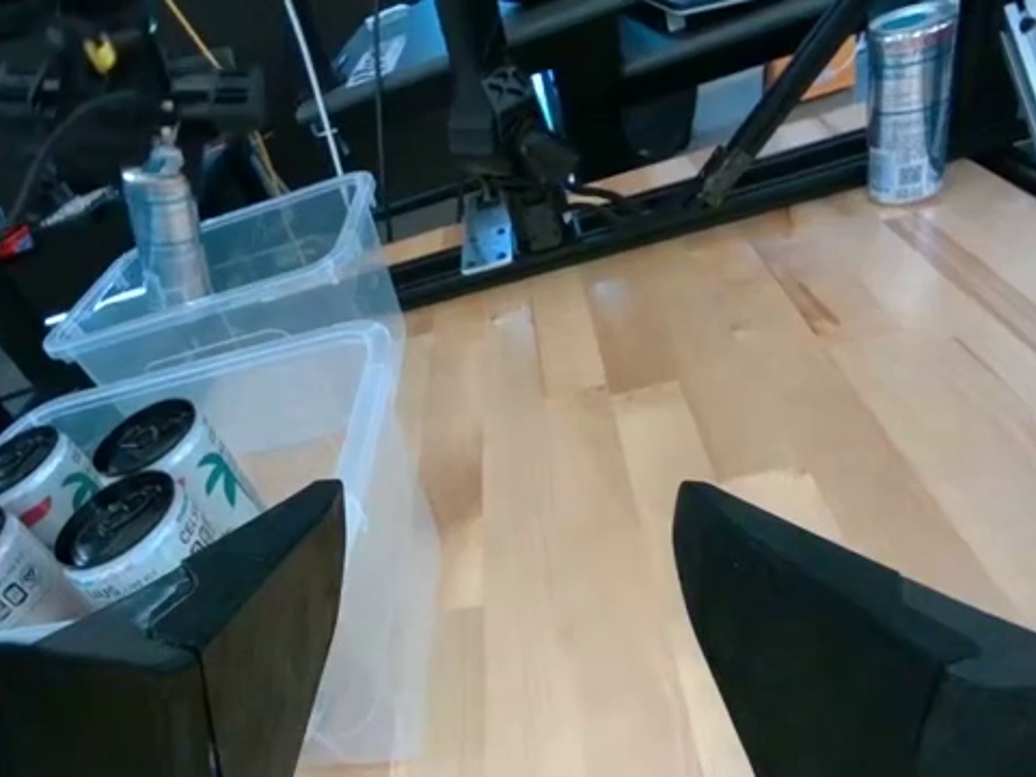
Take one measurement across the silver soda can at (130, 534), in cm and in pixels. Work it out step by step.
Physical size ≈ 5.0 cm
Edge pixels: (67, 577), (183, 499)
Apparent size = sqrt((183 - 67)^2 + (577 - 499)^2) = 140 px
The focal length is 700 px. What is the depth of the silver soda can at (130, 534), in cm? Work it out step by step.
Distance = focal length * physical size / apparent size = 700 * 5.0 / 140 = 25.0 cm
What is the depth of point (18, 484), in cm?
33.6
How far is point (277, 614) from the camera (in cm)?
7.7
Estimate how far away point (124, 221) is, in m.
2.129
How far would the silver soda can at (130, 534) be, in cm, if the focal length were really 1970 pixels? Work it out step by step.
Distance = focal length * physical size / apparent size = 1970 * 5.0 / 140 = 70.4 cm
